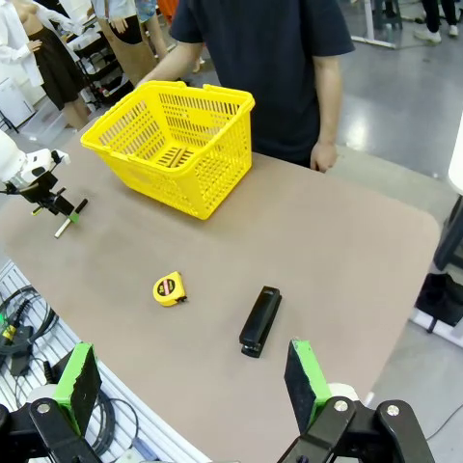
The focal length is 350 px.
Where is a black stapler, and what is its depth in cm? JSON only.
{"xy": [255, 333], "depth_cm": 54.0}
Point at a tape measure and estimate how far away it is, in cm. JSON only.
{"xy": [169, 289], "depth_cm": 66.1}
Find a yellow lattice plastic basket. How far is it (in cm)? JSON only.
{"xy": [175, 140], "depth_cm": 94.4}
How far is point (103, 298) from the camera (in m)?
0.728
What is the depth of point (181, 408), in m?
0.539
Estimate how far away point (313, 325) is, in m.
0.551
